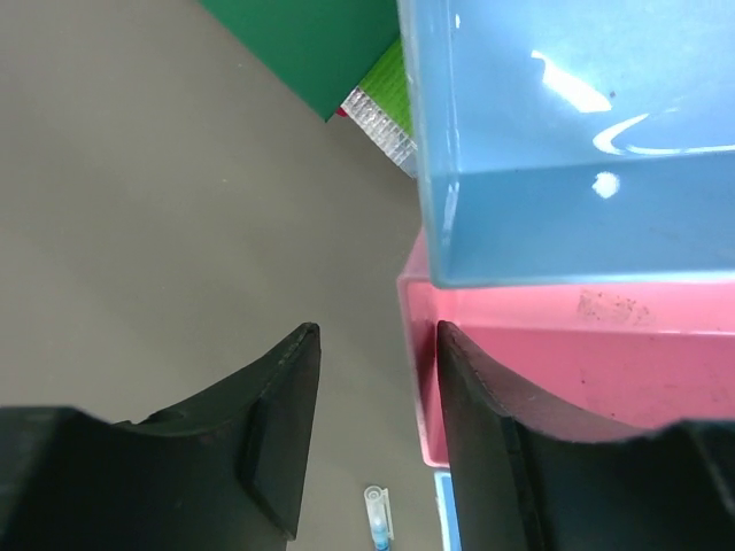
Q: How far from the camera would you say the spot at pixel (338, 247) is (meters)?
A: 0.213 meters
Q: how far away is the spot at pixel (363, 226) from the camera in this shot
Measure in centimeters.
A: 20.5 centimeters
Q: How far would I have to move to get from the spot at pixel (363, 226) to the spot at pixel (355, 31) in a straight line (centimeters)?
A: 8.7 centimeters
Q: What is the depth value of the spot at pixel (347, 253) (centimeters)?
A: 21.3 centimeters
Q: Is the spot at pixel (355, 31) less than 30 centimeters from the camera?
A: yes
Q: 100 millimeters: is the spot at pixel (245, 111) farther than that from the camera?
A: yes
